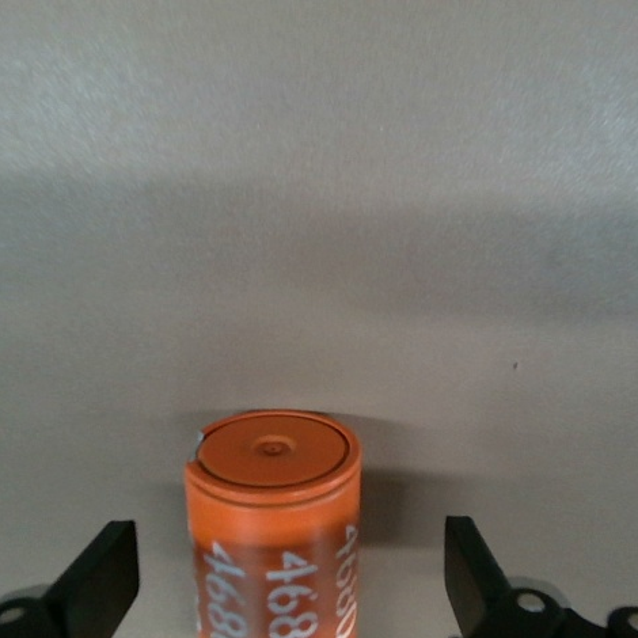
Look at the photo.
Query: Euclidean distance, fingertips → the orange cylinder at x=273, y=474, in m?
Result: 0.045
